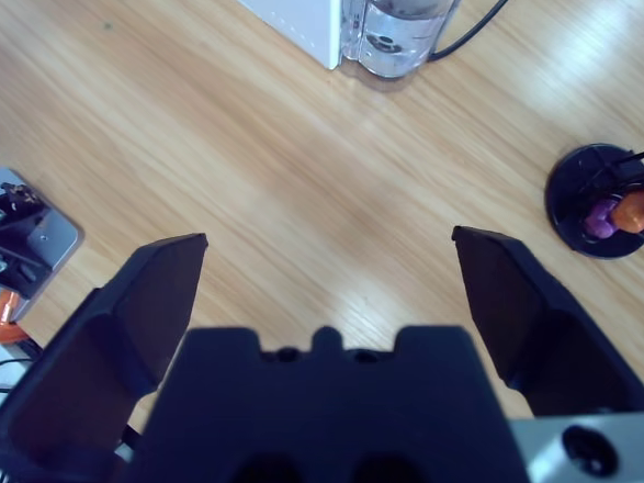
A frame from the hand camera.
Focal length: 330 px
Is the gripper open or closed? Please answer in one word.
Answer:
Open
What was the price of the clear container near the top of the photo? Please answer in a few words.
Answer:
The photo cannot show that.
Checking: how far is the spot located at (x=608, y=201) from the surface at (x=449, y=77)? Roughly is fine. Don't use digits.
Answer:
eighteen centimetres
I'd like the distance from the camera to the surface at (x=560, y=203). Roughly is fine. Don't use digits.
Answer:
thirty centimetres
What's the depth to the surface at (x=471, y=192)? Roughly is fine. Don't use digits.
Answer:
thirty-one centimetres
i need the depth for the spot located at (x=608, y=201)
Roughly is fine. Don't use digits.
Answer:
twenty-six centimetres
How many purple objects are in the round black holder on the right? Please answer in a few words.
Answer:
One purple object.
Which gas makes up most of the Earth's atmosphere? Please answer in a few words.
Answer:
Nitrogen gas.
